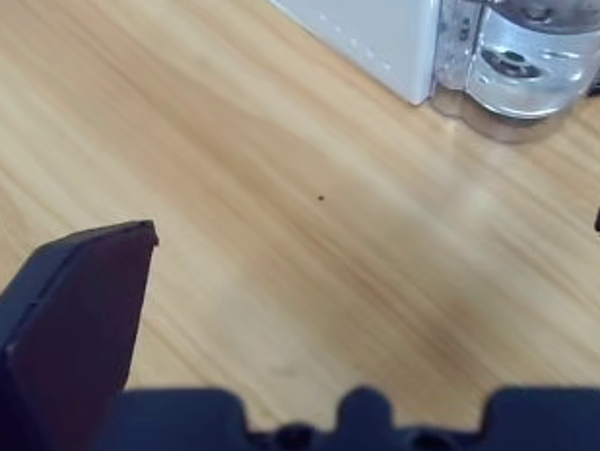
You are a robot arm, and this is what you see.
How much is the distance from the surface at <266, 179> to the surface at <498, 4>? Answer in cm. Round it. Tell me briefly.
The Euclidean distance from the surface at <266, 179> to the surface at <498, 4> measures 15 cm.
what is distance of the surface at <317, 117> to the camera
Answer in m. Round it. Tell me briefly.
The surface at <317, 117> sits 0.32 m from the camera.
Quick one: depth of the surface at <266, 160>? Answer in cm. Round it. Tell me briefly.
Looking through the camera, the surface at <266, 160> is about 32 cm away.
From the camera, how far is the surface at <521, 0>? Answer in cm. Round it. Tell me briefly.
From where the picture was taken, the surface at <521, 0> is about 22 cm away.
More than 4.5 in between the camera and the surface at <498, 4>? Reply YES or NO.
YES
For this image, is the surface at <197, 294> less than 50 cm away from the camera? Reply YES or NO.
YES
